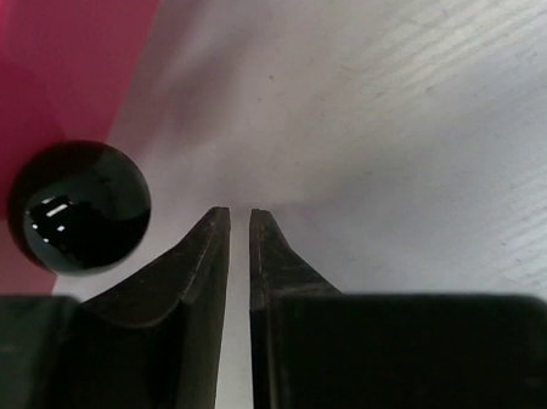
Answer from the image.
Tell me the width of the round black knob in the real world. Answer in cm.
2.9 cm.

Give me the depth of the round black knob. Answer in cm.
9.5 cm.

